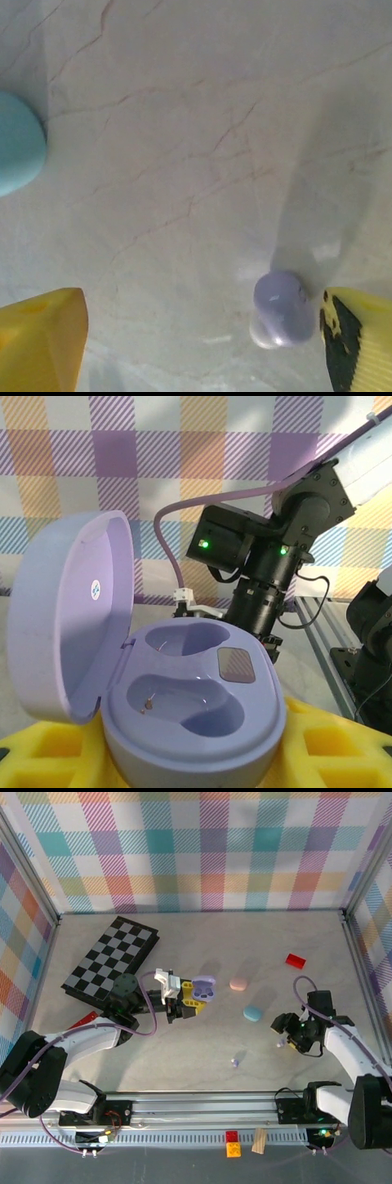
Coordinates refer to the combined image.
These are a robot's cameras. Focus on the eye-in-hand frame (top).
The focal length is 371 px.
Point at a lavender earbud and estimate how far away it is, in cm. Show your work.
Location: (281, 310)
Opposite edges: (284, 270), (284, 346)
Size in pixels = 346 - 270 = 76 px
Real size ≈ 2.2 cm
Distance = focal length * real size / size in pixels = 371 * 2.2 / 76 = 10.7 cm
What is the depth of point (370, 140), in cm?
8.7
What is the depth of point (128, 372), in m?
0.175
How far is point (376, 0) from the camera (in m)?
0.077
